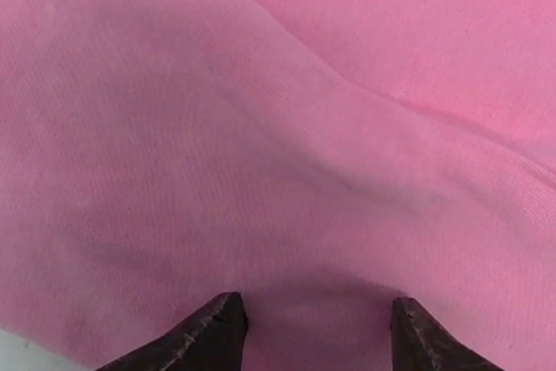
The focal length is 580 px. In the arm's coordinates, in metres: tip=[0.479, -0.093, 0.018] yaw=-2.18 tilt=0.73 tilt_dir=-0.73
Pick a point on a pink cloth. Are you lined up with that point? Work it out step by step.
Pink cloth: at (518, 108)
Where the gripper would land, going straight down: (314, 308)
Error right in the picture ≈ 0.052 m
Error up in the picture ≈ 0.051 m
Picture right, in the arm's axes = (cos(yaw), sin(yaw)) = (cos(-2.18), sin(-2.18)) = (-0.572, -0.820)
Picture up, in the arm's axes = (-sin(yaw), cos(yaw)) = (0.820, -0.572)
Move = error right × picture right + error up × picture up = 0.052 × (-0.572, -0.820) + 0.051 × (0.820, -0.572) = (0.012, -0.072) m
Goal = tip + move = (0.479, -0.093) + (0.012, -0.072) = (0.491, -0.165) m
Distance to move = √(0.012² + (-0.072)²) = 0.073 m
Lined up (within 0.02 m)? 0.073 ≥ 0.02, so no
